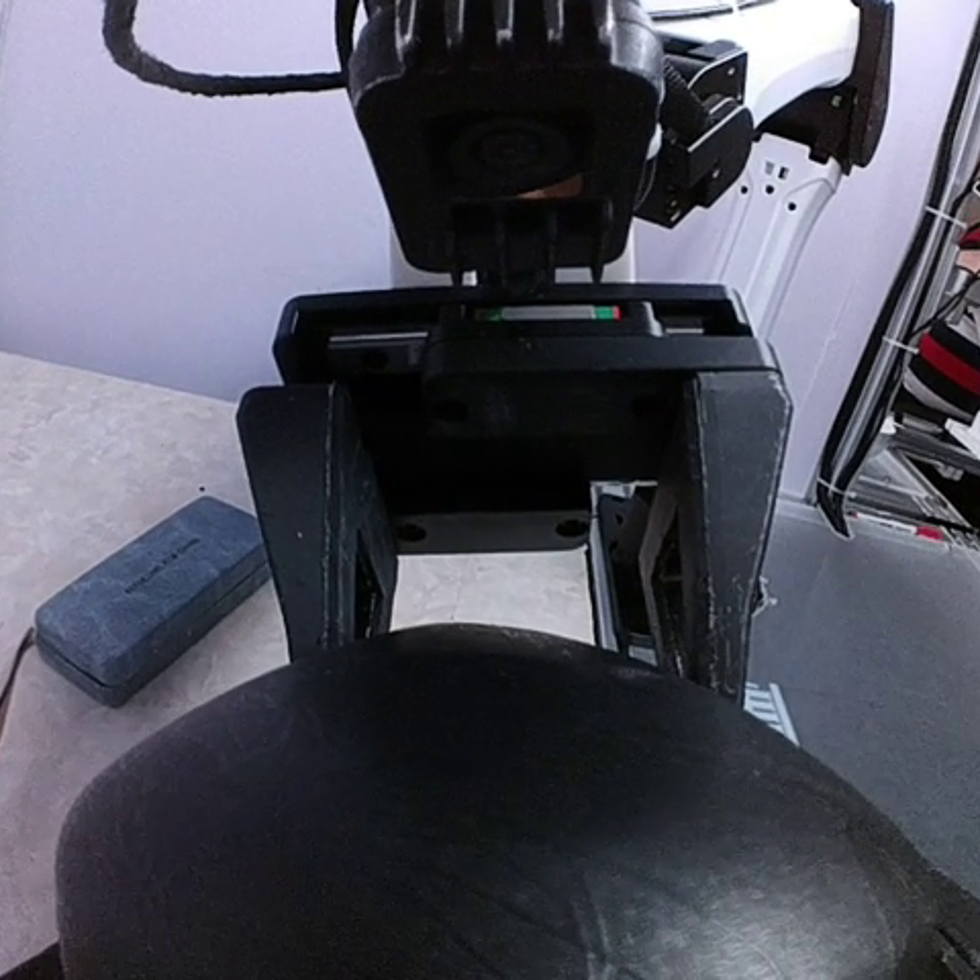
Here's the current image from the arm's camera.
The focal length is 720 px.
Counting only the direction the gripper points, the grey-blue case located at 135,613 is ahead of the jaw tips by 0.21 m.
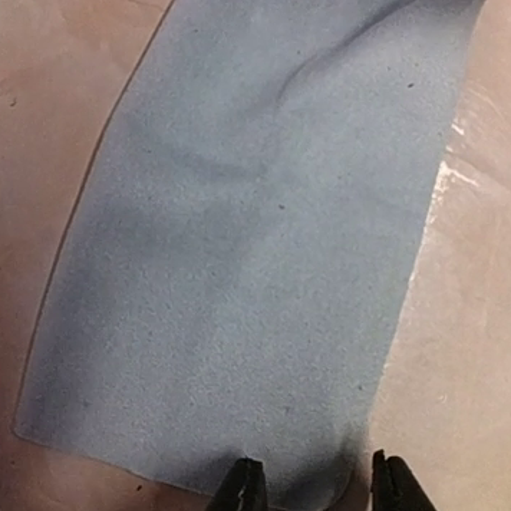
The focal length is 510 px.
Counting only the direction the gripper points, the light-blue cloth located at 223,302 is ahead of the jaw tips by 0.02 m.
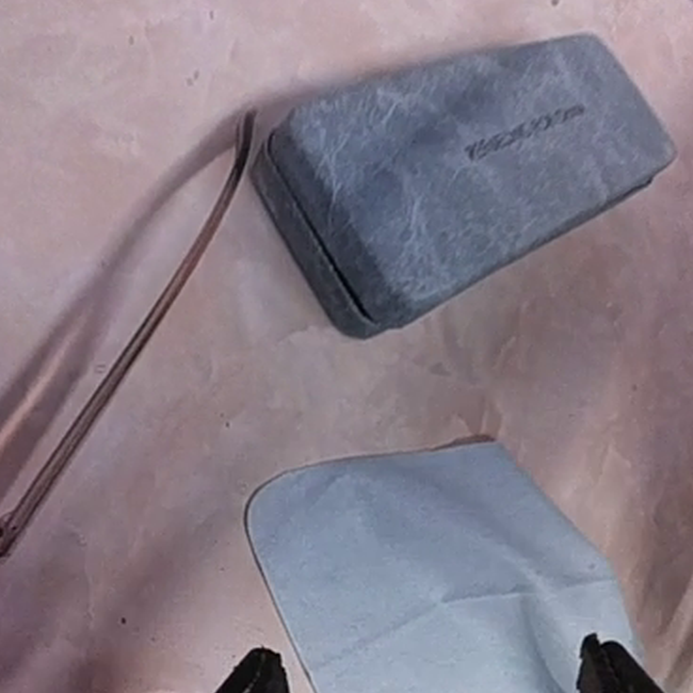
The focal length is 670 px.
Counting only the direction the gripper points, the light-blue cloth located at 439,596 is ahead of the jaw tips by 0.07 m.
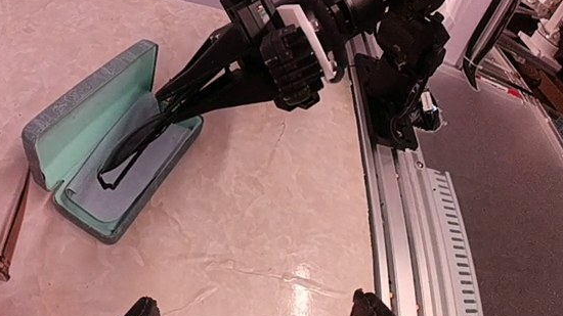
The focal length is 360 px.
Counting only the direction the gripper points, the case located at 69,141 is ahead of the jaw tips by 0.17 m.
